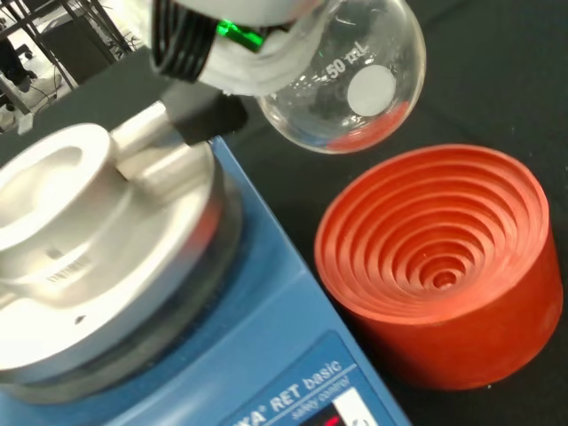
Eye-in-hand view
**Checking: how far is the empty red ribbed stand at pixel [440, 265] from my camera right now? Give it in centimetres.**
Looks like 25.3 cm.

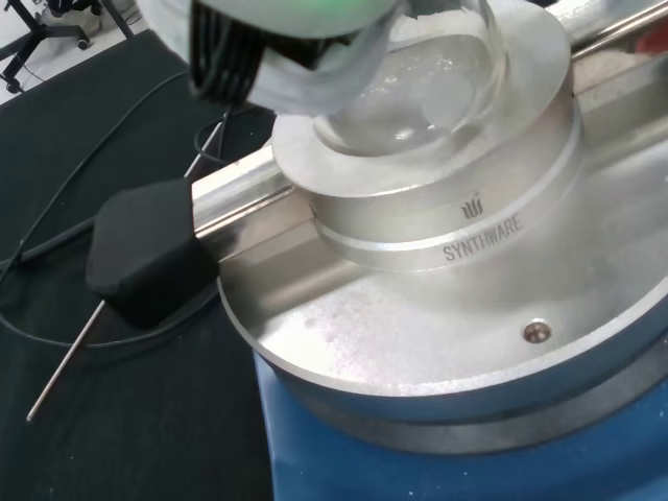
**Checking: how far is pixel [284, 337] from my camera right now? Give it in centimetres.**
Looks like 16.0 cm.

